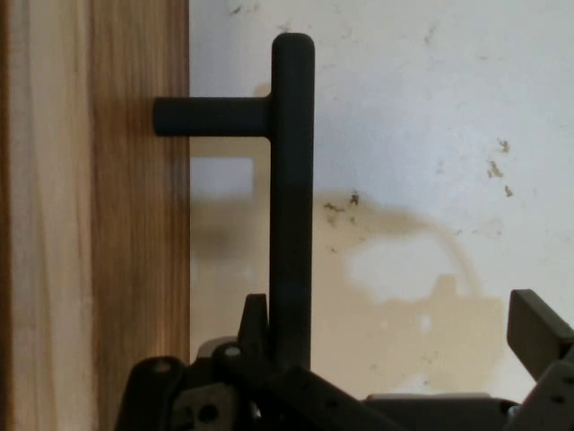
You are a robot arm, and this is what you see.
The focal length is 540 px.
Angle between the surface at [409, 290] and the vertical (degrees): 90
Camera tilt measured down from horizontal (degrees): 85
